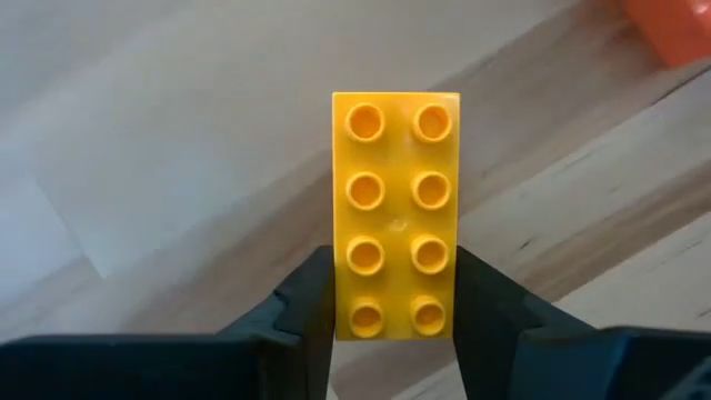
From this vantage point, how far off is the yellow brick near (x=396, y=215) in centimeters? Just the number.
Answer:
8.9
What's the yellow brick near (x=396, y=215)'s width in centimeters? Just the number.
Answer:
3.1
Length of the yellow brick near (x=396, y=215) (longest side) in centimeters? Just the number.
Answer:
6.2
